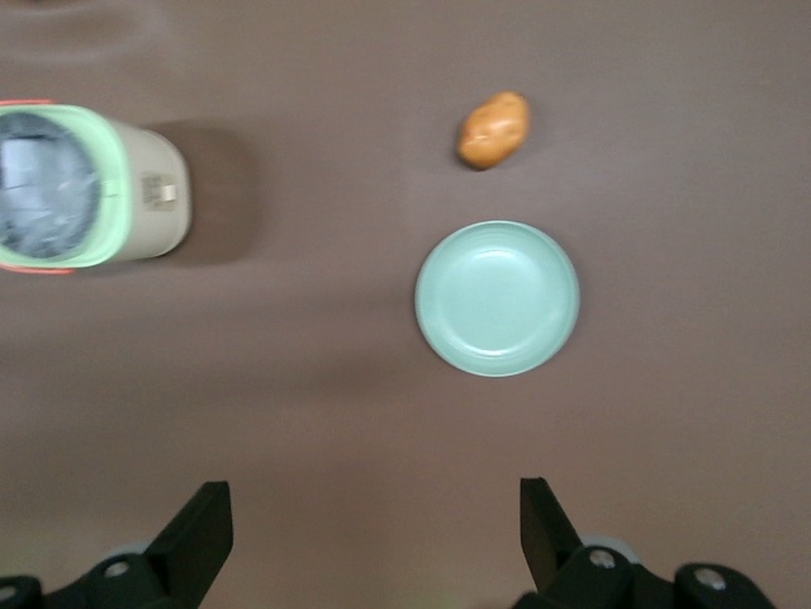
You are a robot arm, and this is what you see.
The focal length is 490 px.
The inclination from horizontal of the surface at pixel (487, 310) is 1°.
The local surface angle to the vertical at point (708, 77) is 90°.
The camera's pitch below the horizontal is 80°.
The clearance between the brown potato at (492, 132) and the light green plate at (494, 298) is 6.4cm.
